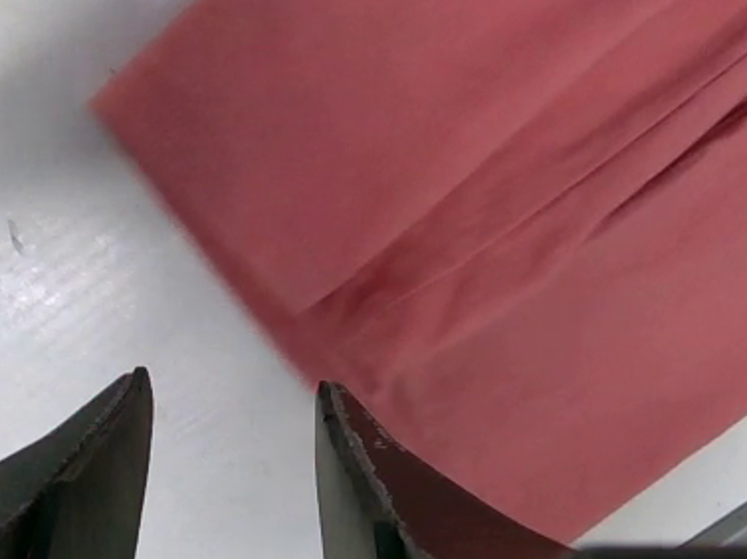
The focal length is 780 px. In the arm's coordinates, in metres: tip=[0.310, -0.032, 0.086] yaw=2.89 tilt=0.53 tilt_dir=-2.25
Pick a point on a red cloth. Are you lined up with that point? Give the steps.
Red cloth: at (528, 135)
Where the gripper would land: (178, 259)
Offset right in the image ≈ 0.107 m
Offset up in the image ≈ 0.032 m
Image right, in the arm's axes = (cos(yaw), sin(yaw)) = (cos(2.89), sin(2.89)) = (-0.969, 0.249)
Image up, in the arm's axes = (-sin(yaw), cos(yaw)) = (-0.249, -0.969)
Move = offset right · image right + offset up · image up = 0.107 · (-0.969, 0.249) + 0.032 · (-0.249, -0.969) = (-0.112, -0.004) m
Target = tip + move = (0.310, -0.032) + (-0.112, -0.004) = (0.198, -0.036) m
Distance to move = √((-0.112)² + (-0.004)²) = 0.112 m
Lined up (within 0.02 m)? 0.112 ≥ 0.02, so no
